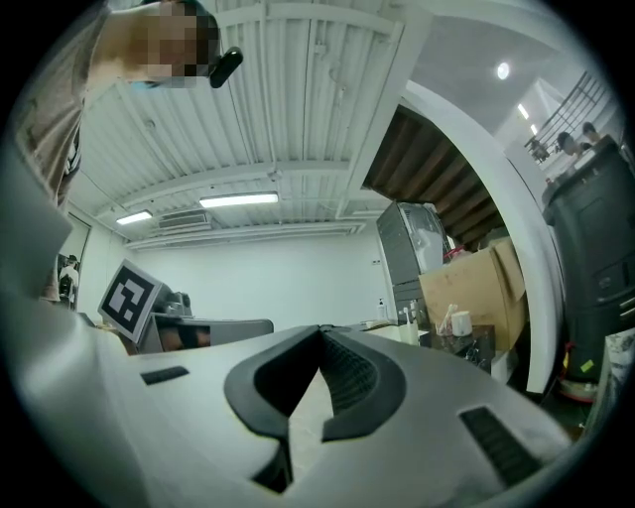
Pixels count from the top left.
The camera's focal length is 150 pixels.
(1) How far from the camera would you say the thin pale toothbrush located at (446, 315) is in cm? Answer in a sentence.
Solution: The distance between the camera and the thin pale toothbrush located at (446, 315) comes out to 51 centimetres.
(2) How far from the camera would you say the spot at pixel (254, 302) is in cm? Answer in a sentence.
Solution: The distance between the camera and the spot at pixel (254, 302) comes out to 272 centimetres.
(3) How far from the camera would you say the spot at pixel (211, 151) is in cm? Answer in a sentence.
Solution: The distance between the camera and the spot at pixel (211, 151) comes out to 143 centimetres.
(4) How far from the camera would you say the spot at pixel (193, 240) is in cm? Answer in a sentence.
Solution: The distance between the camera and the spot at pixel (193, 240) comes out to 293 centimetres.
(5) How far from the camera would you say the spot at pixel (276, 260) is in cm? Answer in a sentence.
Solution: The distance between the camera and the spot at pixel (276, 260) comes out to 303 centimetres.
